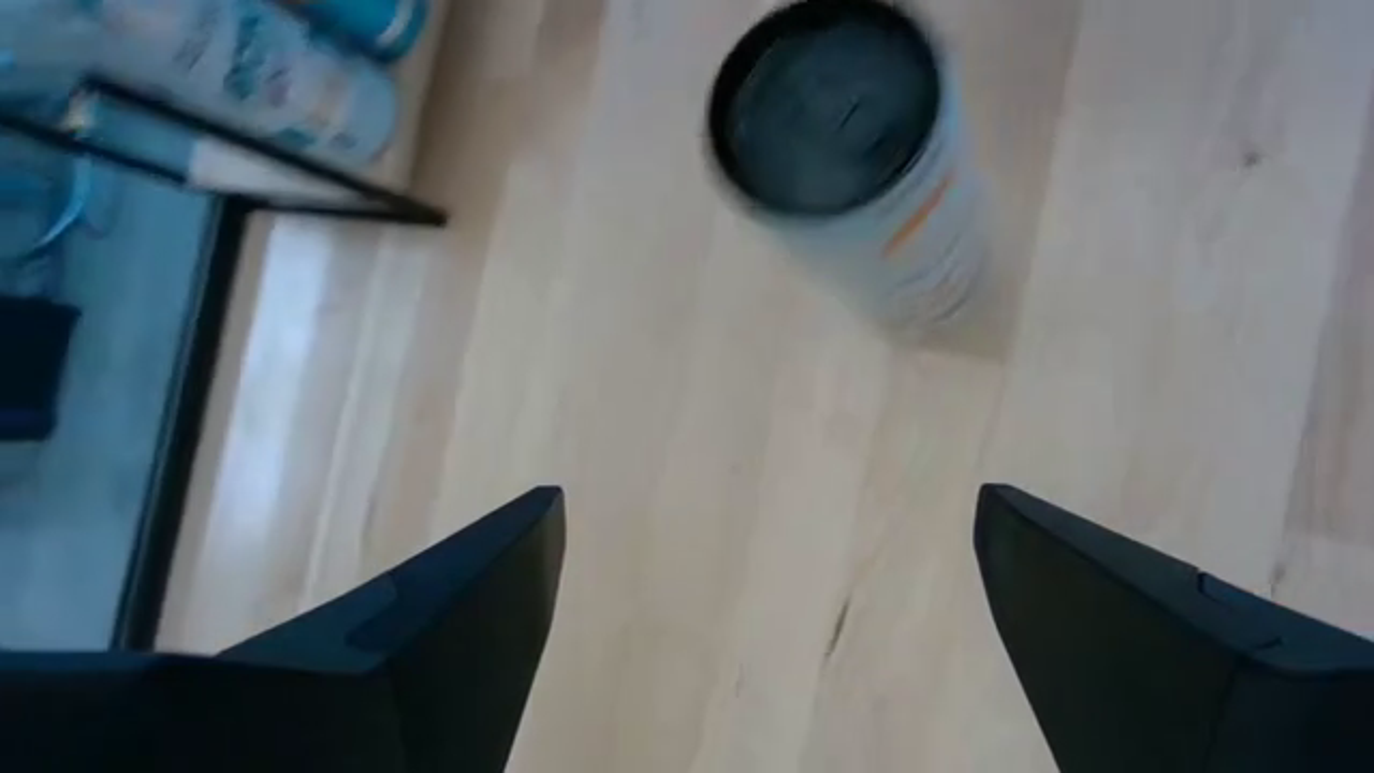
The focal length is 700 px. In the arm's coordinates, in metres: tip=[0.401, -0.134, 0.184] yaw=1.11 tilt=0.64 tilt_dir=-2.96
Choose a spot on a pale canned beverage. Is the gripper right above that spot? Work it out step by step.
Pale canned beverage: at (831, 114)
Going straight down, the gripper lands at: (913, 505)
Error right in the picture ≈ 0.003 m
Error up in the picture ≈ 0.096 m
Picture right, in the arm's axes = (cos(yaw), sin(yaw)) = (cos(1.11), sin(1.11)) = (0.445, 0.896)
Picture up, in the arm's axes = (-sin(yaw), cos(yaw)) = (-0.896, 0.445)
Move = error right * picture right + error up * picture up = 0.003 * (0.445, 0.896) + 0.096 * (-0.896, 0.445) = (-0.085, 0.045) m
Goal = tip + move = (0.401, -0.134) + (-0.085, 0.045) = (0.316, -0.089) m
Length of the move = sqrt((-0.085)^2 + 0.045^2) = 0.096 m
Lined up (within 0.02 m)? 0.096 >= 0.02, so no
